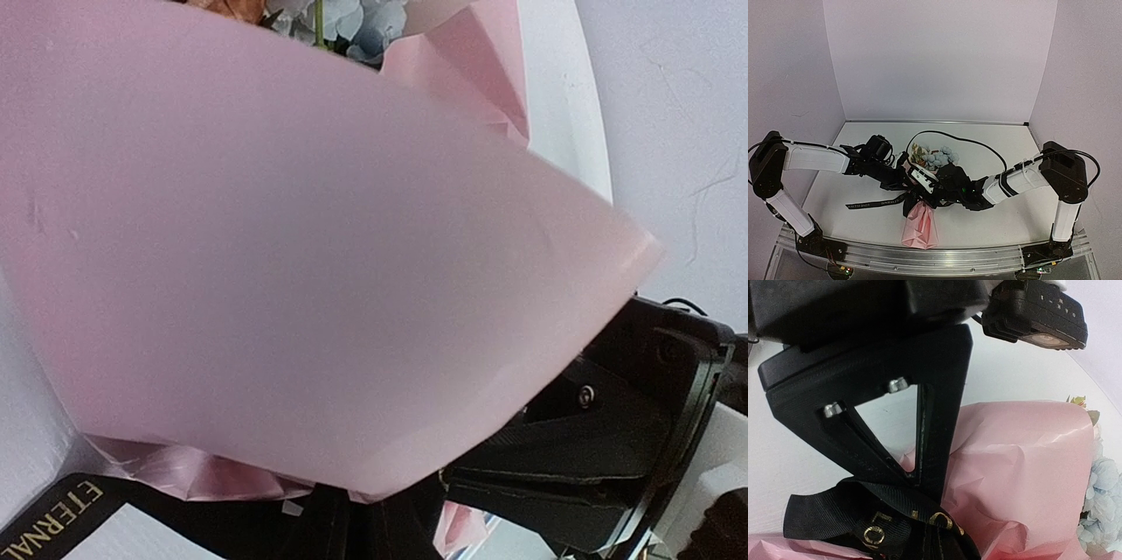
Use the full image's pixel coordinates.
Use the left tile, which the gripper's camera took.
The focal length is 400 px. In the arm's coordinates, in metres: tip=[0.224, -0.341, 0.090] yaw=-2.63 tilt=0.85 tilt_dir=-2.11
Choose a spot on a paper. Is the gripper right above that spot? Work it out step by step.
Paper: at (293, 256)
Where the gripper would land: (365, 474)
Gap right in the picture ≈ -0.013 m
Gap up in the picture ≈ 0.055 m
Picture right, in the arm's axes = (cos(yaw), sin(yaw)) = (cos(-2.63), sin(-2.63)) = (-0.872, -0.490)
Picture up, in the arm's axes = (-sin(yaw), cos(yaw)) = (0.490, -0.872)
Move = gap right × picture right + gap up × picture up = -0.013 × (-0.872, -0.490) + 0.055 × (0.490, -0.872) = (0.038, -0.042) m
Target = tip + move = (0.224, -0.341) + (0.038, -0.042) = (0.262, -0.383) m
Length of the move = √(0.038² + (-0.042)²) = 0.057 m
Lined up (within 0.02 m)? 0.057 ≥ 0.02, so no
